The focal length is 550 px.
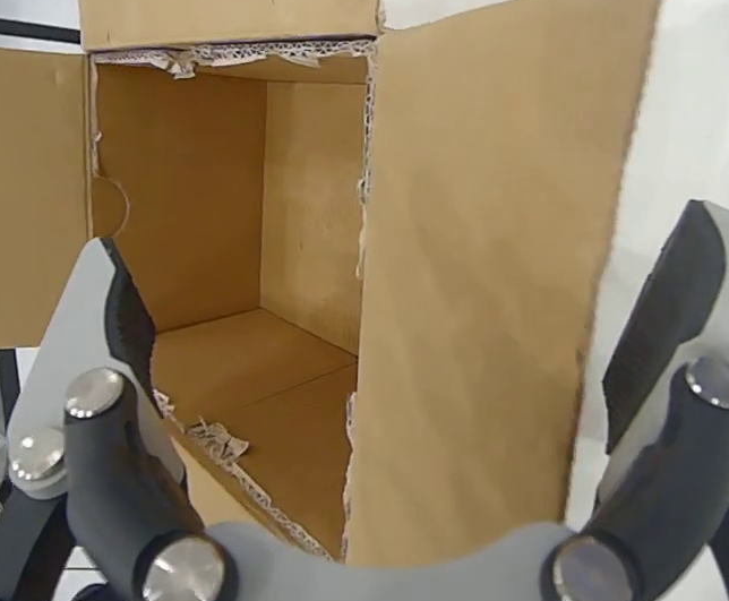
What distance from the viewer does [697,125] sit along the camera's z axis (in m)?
0.248

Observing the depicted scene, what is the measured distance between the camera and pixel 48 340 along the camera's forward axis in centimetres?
9.9

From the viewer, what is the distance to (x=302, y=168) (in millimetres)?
468

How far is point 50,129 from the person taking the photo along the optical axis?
1.402 feet

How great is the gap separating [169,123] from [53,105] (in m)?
0.085

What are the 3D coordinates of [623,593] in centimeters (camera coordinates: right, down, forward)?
(2.6, 3.0, 6.0)

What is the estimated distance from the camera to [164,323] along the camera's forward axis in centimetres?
50.3

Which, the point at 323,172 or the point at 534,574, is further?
the point at 323,172

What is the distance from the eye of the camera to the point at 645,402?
0.284ft

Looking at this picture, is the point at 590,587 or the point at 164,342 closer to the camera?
the point at 590,587

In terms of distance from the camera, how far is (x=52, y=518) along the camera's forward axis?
0.087 meters

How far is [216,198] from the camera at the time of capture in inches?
19.46

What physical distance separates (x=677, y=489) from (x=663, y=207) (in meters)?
0.243

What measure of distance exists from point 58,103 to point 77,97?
0.015 m

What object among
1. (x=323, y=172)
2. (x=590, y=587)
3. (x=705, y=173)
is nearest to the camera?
(x=590, y=587)

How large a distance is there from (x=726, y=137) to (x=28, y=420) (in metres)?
0.284

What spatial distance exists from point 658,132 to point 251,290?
15.30 inches

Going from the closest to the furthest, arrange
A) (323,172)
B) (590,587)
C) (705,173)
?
(590,587) < (705,173) < (323,172)

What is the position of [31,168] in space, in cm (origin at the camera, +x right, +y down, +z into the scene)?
(-26.5, -10.0, 43.5)

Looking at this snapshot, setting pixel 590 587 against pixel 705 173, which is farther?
pixel 705 173

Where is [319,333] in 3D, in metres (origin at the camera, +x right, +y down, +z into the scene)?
(-0.042, 0.030, 0.491)

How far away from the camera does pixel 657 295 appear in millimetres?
93

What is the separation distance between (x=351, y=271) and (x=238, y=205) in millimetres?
137
